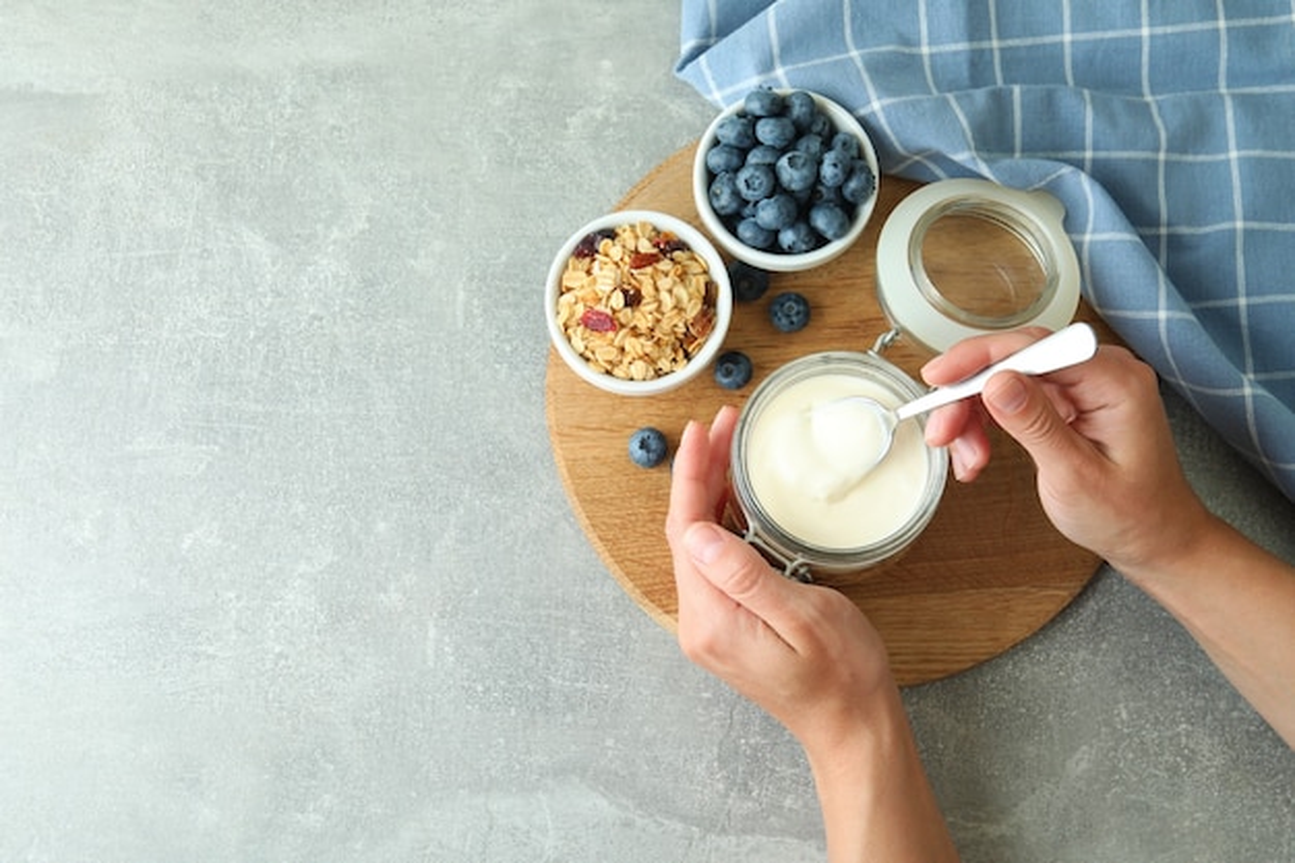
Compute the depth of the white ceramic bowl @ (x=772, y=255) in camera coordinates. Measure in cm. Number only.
73.6
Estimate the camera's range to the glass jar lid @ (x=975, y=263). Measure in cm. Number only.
75.4
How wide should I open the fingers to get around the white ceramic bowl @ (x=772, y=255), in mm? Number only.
88
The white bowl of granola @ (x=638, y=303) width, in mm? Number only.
89
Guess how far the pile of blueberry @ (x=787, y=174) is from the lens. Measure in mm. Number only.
719
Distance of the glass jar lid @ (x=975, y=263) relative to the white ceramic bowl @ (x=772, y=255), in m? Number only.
0.101
